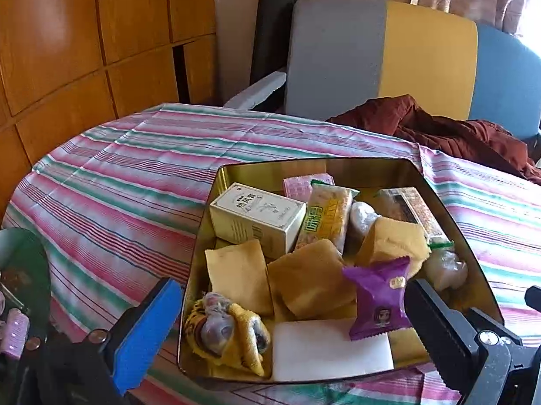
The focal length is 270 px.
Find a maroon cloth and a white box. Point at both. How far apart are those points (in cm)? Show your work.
Maroon cloth: at (446, 131), depth ≈ 59.3 cm
White box: at (257, 220), depth ≈ 27.2 cm
Offset in the image plane ≈ 47.9 cm
Depth offset = 59.3 - 27.2 = 32.1 cm
Straight-line distance = √(offset in the image plane² + depth offset²) = √(47.9² + 32.1²) = 57.7 cm
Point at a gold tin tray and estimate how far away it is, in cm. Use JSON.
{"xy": [197, 266], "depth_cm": 23.9}
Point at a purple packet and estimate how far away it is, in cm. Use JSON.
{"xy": [379, 303], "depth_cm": 18.6}
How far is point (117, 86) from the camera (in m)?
0.756
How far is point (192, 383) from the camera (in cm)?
18.5
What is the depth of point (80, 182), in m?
0.420
